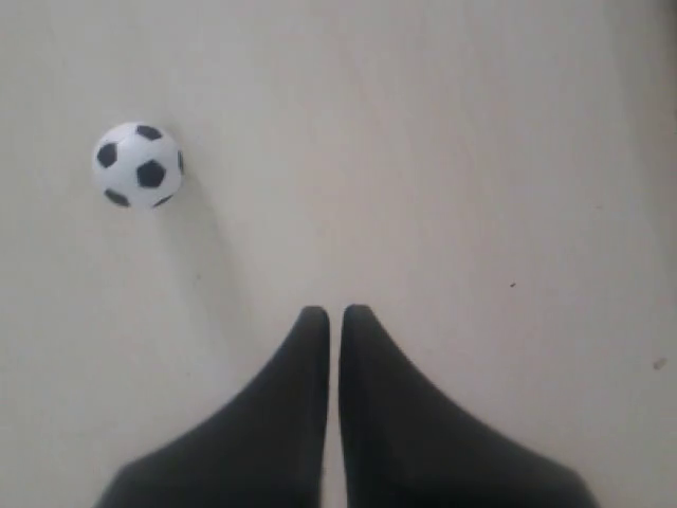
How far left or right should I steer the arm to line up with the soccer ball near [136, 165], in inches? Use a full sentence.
The lateral shift required before the jaws line up with the soccer ball near [136, 165] is 3.1 in to the left.
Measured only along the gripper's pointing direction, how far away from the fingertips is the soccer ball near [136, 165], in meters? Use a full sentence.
The remaining forward travel before the fingers are even with the soccer ball near [136, 165] is 0.095 m.
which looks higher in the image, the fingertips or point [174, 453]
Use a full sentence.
The fingertips are higher in the image.
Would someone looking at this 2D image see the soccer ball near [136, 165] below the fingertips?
No.
